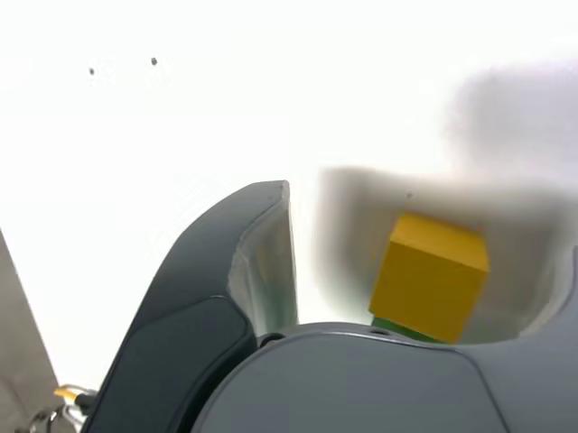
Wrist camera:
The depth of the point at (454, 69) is 6.1 inches.
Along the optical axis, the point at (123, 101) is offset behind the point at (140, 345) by 6.9 inches.
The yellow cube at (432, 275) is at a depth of 5.9 inches.
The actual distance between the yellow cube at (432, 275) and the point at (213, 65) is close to 6.4 inches.
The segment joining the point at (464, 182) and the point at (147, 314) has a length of 6.1 inches.
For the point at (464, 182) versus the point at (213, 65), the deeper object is the point at (213, 65).
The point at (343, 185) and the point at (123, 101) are 6.5 inches apart.
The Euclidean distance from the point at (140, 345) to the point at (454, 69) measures 6.4 inches.
